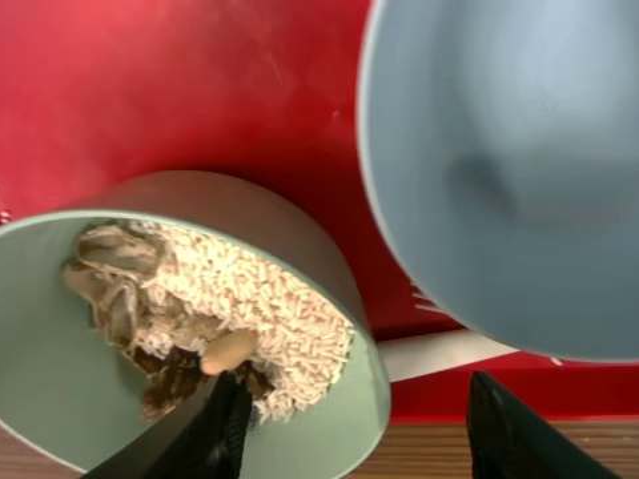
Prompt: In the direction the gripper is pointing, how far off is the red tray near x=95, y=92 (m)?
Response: 0.053 metres

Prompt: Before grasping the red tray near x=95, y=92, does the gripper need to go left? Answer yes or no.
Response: yes

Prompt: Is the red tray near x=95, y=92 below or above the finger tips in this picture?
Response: above

